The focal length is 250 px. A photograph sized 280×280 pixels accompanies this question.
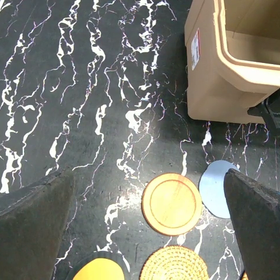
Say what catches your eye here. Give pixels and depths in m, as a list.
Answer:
- wooden coaster (172,203): 0.366 m

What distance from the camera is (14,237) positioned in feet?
0.288

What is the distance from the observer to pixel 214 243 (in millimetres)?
361

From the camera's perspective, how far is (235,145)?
418 millimetres

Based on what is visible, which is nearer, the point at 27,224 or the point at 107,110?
the point at 27,224

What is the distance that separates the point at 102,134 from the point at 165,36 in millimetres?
230

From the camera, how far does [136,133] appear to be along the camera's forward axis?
0.401 m

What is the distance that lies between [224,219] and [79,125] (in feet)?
0.868

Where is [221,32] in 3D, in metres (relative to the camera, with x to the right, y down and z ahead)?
(0.088, -0.115, 0.266)

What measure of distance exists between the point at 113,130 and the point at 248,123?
23.6cm

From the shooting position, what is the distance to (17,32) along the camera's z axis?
0.433 metres

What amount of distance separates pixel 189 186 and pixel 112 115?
164mm

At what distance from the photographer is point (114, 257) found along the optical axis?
0.338m

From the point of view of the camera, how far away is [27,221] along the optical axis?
0.097 m

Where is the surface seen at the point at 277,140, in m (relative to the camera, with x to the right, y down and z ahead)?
(0.243, 0.000, 0.432)

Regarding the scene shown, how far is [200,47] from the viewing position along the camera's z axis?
1.180 ft

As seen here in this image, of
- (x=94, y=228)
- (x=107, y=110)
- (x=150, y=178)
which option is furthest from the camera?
(x=107, y=110)

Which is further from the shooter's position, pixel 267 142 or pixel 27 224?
pixel 267 142
